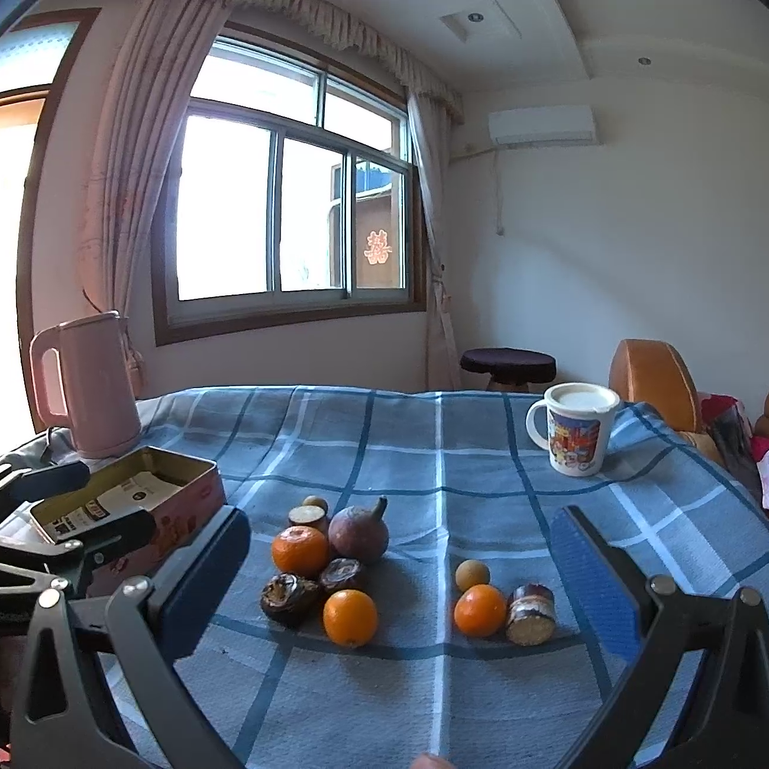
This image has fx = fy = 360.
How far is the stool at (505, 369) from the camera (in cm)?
224.9
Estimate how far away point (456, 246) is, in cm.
264.0
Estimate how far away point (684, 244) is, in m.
1.63
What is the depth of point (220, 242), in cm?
134.7
